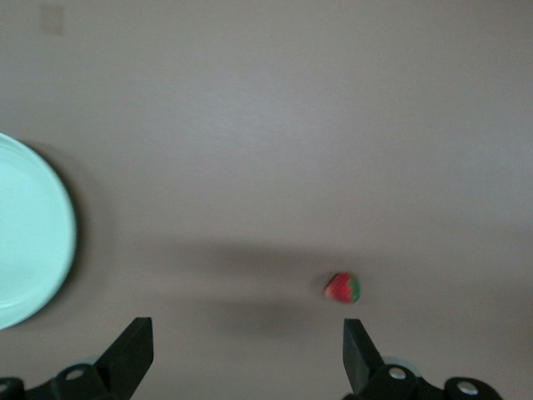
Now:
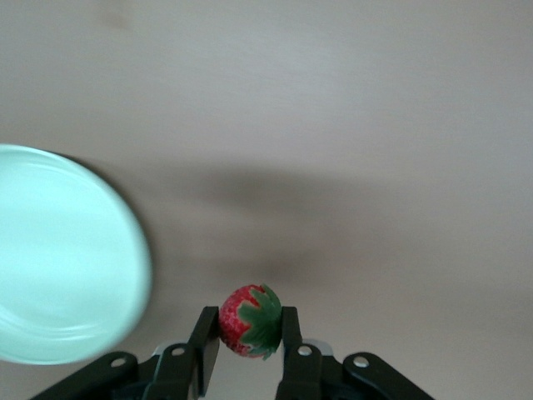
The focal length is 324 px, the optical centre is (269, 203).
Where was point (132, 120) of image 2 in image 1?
[69, 108]
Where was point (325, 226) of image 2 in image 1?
[236, 191]
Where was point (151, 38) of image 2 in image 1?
[86, 43]
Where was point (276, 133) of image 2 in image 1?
[190, 114]
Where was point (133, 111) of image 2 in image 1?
[70, 100]
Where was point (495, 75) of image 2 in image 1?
[360, 61]
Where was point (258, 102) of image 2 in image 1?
[173, 90]
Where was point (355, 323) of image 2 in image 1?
[273, 284]
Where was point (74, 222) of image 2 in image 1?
[14, 197]
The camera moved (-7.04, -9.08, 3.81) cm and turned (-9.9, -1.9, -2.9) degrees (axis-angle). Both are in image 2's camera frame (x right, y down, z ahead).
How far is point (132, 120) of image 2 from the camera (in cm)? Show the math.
Match in image 1: (69, 108)
Lens distortion: small
With the camera's turn undone = (69, 108) rotated by (9.9, 1.9, 2.9) degrees = (77, 35)
Parallax in y = 35 − 120 = -85 px
Pixels from centre = 35 − 203 = -168 px
Depth = (focal length × move down − pixels from centre × move ahead) ÷ parallax = (324 × (-9.08) − (-168) × 3.81) ÷ (-85) = (-2941.92 − (-640.08)) ÷ (-85) = -2301.84 ÷ (-85) = 27.1 cm
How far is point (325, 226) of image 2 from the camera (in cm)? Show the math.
Match in image 1: (236, 191)
Lens distortion: small
With the camera's turn undone = (236, 191) rotated by (9.9, 1.9, 2.9) degrees = (248, 133)
Parallax in y = 133 − 226 = -93 px
Pixels from centre = 133 − 203 = -70 px
Depth = (focal length × move down − pixels from centre × move ahead) ÷ parallax = (324 × (-9.08) − (-70) × 3.81) ÷ (-93) = (-2941.92 − (-266.7)) ÷ (-93) = -2675.22 ÷ (-93) = 28.8 cm
